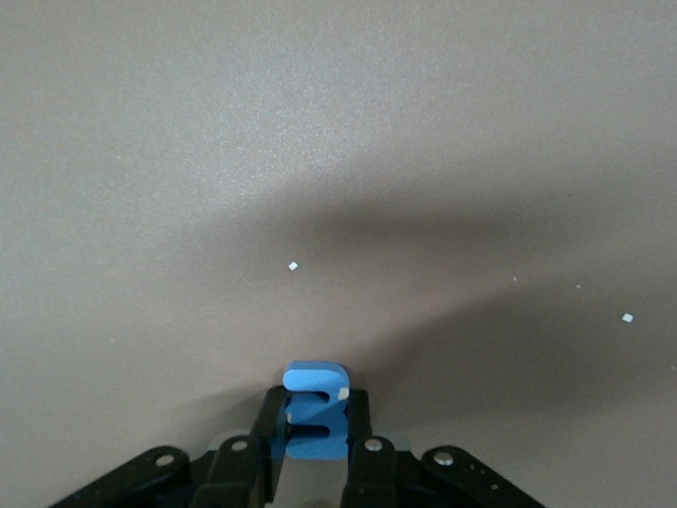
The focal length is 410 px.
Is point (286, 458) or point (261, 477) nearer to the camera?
point (261, 477)

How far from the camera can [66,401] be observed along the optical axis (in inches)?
6.35

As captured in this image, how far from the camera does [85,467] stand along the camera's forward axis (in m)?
0.166

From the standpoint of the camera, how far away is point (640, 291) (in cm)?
14.8

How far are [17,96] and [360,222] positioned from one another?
12.6cm

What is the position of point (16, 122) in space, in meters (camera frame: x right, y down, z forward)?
(-0.114, -0.048, 0.142)

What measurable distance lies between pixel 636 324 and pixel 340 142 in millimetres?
127

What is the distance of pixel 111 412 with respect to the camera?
0.161 metres

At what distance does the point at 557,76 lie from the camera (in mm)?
135

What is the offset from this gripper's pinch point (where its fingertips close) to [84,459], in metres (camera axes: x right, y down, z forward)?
(-0.095, 0.020, 0.002)

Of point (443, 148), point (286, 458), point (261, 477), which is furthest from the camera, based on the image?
point (286, 458)

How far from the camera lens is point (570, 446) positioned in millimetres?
159

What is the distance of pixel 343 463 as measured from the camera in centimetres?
16.4

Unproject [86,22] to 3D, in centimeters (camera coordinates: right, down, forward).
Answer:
(-8.5, -7.9, 13.5)

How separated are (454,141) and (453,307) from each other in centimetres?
5.9

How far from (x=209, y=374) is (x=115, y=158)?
3.39 inches

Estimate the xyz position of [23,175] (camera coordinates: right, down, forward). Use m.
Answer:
(-0.114, -0.030, 0.145)

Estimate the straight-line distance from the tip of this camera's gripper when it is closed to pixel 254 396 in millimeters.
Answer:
26

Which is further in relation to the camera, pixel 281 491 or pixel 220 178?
pixel 281 491

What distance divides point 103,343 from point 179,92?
0.098 m

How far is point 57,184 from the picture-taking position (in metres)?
0.146

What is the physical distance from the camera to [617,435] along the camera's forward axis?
15.8cm

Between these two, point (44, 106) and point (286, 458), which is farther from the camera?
point (286, 458)

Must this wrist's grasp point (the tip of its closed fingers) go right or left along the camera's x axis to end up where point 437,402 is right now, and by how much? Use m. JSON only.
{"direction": "right", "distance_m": 0.047}

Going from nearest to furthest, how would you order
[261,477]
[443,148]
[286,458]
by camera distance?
1. [261,477]
2. [443,148]
3. [286,458]

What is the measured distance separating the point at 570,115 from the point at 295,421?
0.146 meters

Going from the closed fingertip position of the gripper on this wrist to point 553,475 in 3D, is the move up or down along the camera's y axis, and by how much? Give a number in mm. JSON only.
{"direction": "down", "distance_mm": 24}
